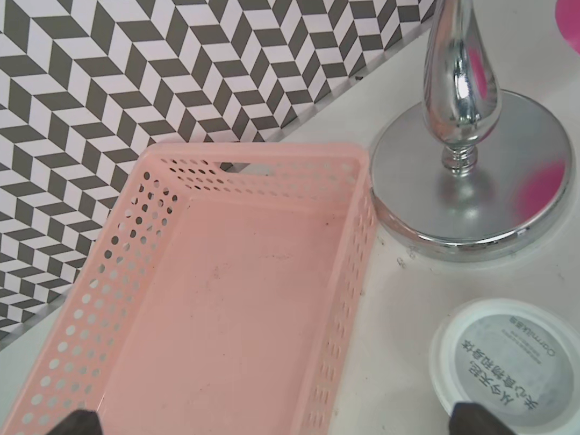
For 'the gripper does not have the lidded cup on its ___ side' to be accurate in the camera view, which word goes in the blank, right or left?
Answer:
Left
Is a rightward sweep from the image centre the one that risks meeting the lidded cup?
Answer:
Yes
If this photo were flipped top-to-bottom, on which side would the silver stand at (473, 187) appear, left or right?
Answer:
Right
